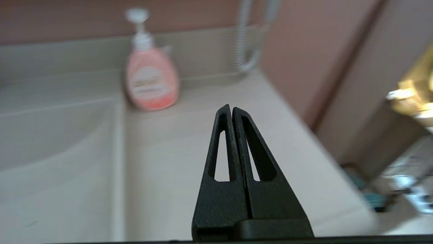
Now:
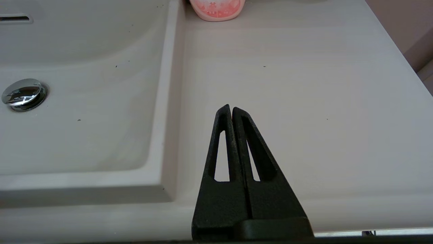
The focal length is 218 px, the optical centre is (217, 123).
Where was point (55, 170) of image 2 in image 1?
out of view
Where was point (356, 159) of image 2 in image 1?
hidden
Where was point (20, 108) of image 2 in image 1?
out of view
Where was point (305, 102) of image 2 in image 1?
hidden
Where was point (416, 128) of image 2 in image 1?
[313, 172]
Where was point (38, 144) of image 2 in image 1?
out of view
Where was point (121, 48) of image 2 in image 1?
[71, 145]
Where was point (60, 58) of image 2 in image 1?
[3, 165]
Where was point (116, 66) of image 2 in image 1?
[67, 163]
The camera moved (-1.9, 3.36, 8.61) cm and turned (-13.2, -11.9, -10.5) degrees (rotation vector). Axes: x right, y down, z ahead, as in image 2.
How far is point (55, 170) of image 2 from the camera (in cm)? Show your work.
Same point in image 1: out of view, so can't triangulate
Depth by eye ≈ 32.2 cm
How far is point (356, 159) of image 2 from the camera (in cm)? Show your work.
Same point in image 1: hidden, so can't triangulate
Depth by eye ≈ 26.7 cm
